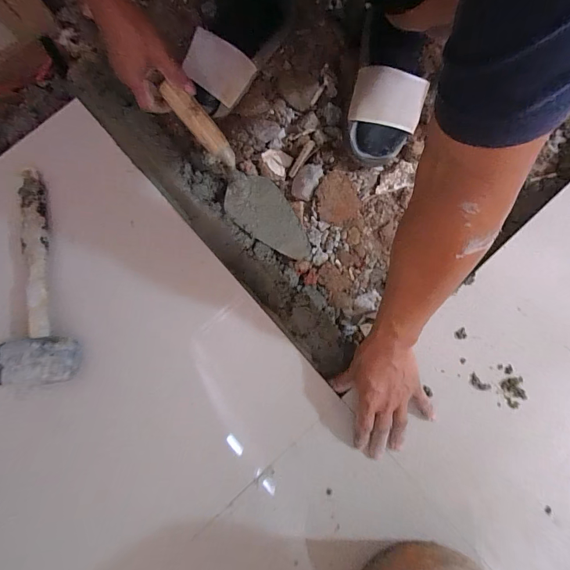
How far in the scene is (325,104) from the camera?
54.2cm

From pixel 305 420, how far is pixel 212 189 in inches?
14.23

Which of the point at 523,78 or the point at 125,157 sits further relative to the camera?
the point at 125,157

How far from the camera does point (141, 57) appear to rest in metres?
0.40

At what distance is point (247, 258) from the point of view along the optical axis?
0.49m

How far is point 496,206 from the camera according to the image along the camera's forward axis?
0.22m

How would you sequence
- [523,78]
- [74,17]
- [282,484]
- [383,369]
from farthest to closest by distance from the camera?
[74,17]
[282,484]
[383,369]
[523,78]

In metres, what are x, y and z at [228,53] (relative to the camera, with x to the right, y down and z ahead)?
(-0.081, -0.336, 0.485)

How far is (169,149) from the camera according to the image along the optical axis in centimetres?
51.0

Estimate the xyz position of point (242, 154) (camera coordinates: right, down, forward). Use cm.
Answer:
(-6.6, -20.8, 53.4)

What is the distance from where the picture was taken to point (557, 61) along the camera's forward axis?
153mm

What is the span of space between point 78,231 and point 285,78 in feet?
1.31

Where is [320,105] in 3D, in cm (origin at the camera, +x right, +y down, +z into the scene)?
(5.9, -29.5, 54.3)

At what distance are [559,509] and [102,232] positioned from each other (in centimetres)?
70.9

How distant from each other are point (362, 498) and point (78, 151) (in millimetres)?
630

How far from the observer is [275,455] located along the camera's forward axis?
1.475ft

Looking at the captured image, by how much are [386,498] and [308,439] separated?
0.391 ft

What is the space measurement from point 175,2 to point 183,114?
279mm

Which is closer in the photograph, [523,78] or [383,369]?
[523,78]

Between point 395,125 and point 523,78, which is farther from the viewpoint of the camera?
point 395,125

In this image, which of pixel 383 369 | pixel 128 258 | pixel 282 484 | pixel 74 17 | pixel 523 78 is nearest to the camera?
pixel 523 78

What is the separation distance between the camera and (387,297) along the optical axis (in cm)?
34.5

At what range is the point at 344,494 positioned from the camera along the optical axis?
17.09 inches
